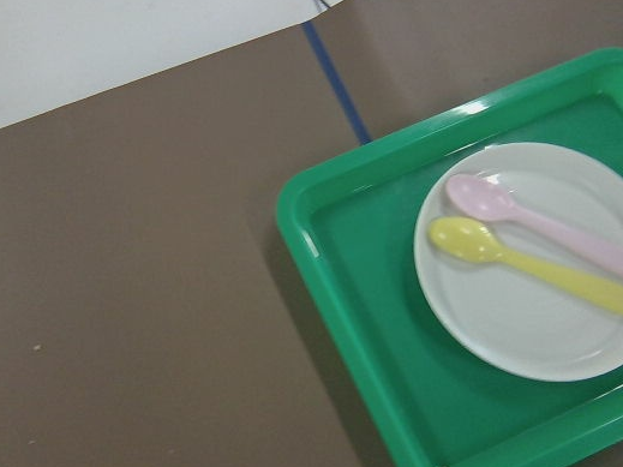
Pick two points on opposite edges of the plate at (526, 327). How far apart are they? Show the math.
Actual size ~ 18.3 cm
Edge pixels: (537, 143), (537, 378)
Size in the image = 378 - 143 = 235 px
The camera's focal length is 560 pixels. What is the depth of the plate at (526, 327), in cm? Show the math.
Depth = focal length * actual size / size in the image = 560 * 18.3 / 235 = 43.6 cm
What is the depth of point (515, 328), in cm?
41.5
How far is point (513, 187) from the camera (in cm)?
44.3
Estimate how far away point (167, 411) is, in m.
0.416
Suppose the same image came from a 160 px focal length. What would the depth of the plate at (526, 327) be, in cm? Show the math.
Depth = focal length * actual size / size in the image = 160 * 18.3 / 235 = 12.5 cm
